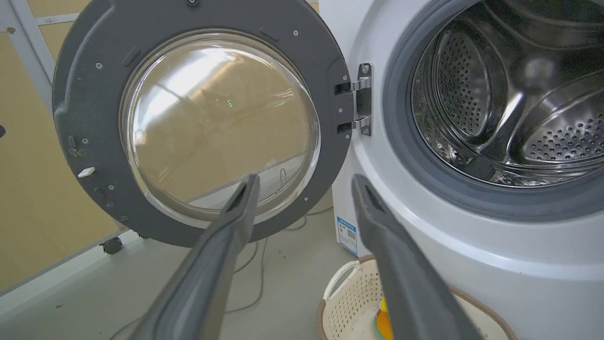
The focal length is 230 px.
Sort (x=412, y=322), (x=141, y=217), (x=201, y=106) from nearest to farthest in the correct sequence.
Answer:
(x=412, y=322) < (x=201, y=106) < (x=141, y=217)

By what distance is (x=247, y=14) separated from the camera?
1.039ft

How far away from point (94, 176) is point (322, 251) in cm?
62.4

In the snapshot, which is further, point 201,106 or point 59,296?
point 59,296

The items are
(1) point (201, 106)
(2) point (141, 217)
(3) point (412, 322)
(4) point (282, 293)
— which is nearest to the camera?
(3) point (412, 322)

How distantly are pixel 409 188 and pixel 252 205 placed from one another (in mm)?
437

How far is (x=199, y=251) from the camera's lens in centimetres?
7.0

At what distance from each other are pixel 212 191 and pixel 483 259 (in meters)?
0.462

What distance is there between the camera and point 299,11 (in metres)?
0.336

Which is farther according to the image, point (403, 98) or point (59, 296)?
point (59, 296)

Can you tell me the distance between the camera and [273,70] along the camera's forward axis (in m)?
0.328

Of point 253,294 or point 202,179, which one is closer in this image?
point 202,179

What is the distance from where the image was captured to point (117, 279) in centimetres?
74.8

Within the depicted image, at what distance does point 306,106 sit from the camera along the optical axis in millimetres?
362

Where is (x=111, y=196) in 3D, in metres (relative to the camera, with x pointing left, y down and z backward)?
(0.300, 0.043, -0.355)

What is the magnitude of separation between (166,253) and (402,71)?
0.929m

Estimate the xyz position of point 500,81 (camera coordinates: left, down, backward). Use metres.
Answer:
(-0.505, -0.221, -0.565)

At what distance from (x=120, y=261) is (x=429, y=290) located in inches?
42.40

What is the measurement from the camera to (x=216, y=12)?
0.996 ft

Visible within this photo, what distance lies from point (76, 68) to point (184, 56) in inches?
5.35

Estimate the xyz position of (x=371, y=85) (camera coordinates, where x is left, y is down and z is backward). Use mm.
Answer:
(-131, -157, -431)

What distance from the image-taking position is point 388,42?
0.382 metres

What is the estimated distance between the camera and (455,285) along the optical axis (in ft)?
1.431
